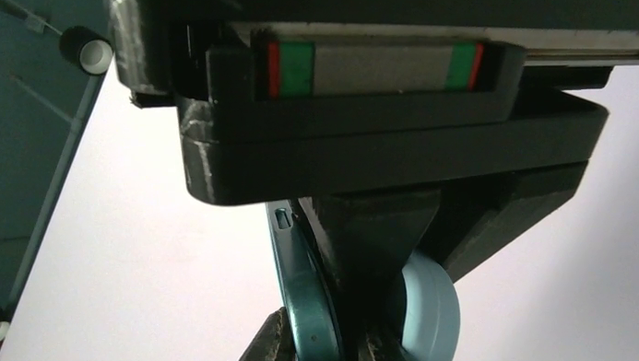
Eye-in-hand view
Please give distance of pixel [431, 184] from the teal phone at [312, 301]. -> The teal phone at [312, 301] lies at a distance from pixel [431, 184] of about 3.3 centimetres.
Tell which is farther away: pixel [39, 2] or the case at [434, 324]. -> When pixel [39, 2] and the case at [434, 324] are compared by camera distance, the farther is pixel [39, 2].
From this vantage point, how far off is pixel [48, 107]? -> Pixel [48, 107] sits 254.8 centimetres from the camera.
Please tell me the depth of the teal phone at [312, 301] as seen from the camera. -> Along the camera's viewing axis, the teal phone at [312, 301] is 7.6 centimetres out.
Looking at this photo, would you say pixel [237, 211] is nearer to the camera than pixel [2, 291]? -> yes
In terms of distance from the camera, does pixel [535, 247] exceed pixel [431, 184]? -> yes
What's the range from the camera to pixel [631, 286]? -> The z-distance from the camera to pixel [631, 286] is 35.8 centimetres.
Q: distance between the case at [434, 324] and pixel [2, 291]? -> The distance of the case at [434, 324] from pixel [2, 291] is about 346.3 centimetres.
